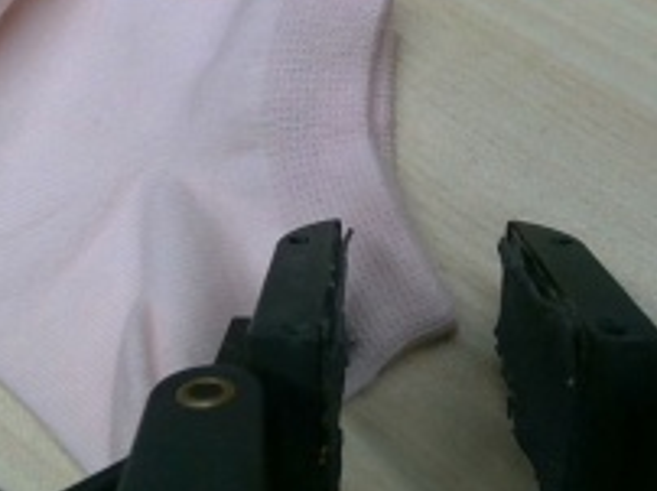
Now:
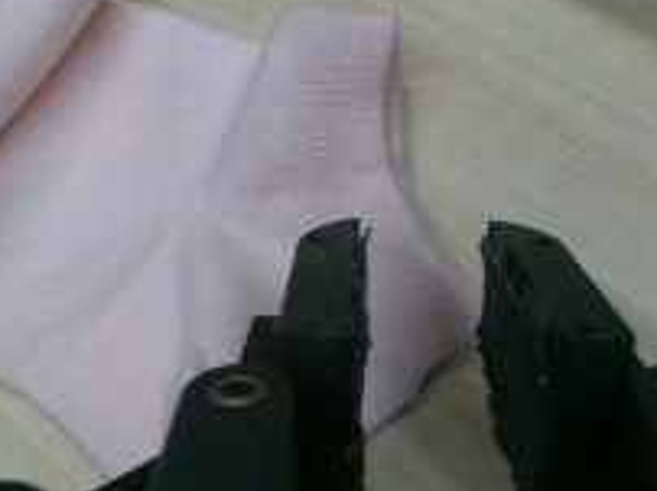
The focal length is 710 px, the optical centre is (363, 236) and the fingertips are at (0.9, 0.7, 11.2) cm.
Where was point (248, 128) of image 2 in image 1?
[219, 82]
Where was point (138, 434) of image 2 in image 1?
[96, 401]
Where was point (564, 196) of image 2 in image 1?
[551, 140]
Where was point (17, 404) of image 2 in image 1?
out of view
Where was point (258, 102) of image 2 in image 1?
[230, 56]
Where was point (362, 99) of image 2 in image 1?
[347, 60]
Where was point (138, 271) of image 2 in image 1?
[97, 230]
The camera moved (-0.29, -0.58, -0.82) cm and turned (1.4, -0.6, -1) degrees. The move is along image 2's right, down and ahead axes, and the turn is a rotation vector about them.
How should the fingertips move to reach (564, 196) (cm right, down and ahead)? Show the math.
In image 1: (551, 140)
Lens distortion: small
Without the rotation = (551, 140) rotated by (-1.4, 0.6, 1) degrees = (560, 161)
Parallax in y = 161 - 196 = -35 px
Pixels from centre = 161 - 236 = -75 px
Depth = (focal length * move down - pixels from centre * move ahead) / parallax = (710 * (-0.58) - (-75) * (-0.82)) / (-35) = (-411.8 - 61.5) / (-35) = -473.3 / (-35) = 13.5 cm
Right of the camera = (x - centre x) * depth / focal length = (564 - 363) * 13.5 / 710 = 3.8 cm
Down from the camera = (y - centre y) * depth / focal length = (196 - 236) * 13.5 / 710 = -0.8 cm
From the fingertips = (right, down, depth) - fingertips = (3.8, -0.8, 13.5) - (0.9, 0.7, 11.2) = (2.9, -1.5, 2.3) cm
Between the fingers? no
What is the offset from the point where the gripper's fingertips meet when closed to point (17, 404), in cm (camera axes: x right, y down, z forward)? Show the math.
In image 1: out of view, so can't triangulate
Depth: about 12.8 cm
Right of the camera = (x - centre x) * depth / focal length = (17 - 363) * 12.8 / 710 = -6.2 cm
Down from the camera = (y - centre y) * depth / focal length = (404 - 236) * 12.8 / 710 = 3.0 cm
From the fingertips = (right, down, depth) - fingertips = (-6.2, 3.0, 12.8) - (0.9, 0.7, 11.2) = (-7.1, 2.3, 1.6) cm
Between the fingers? no
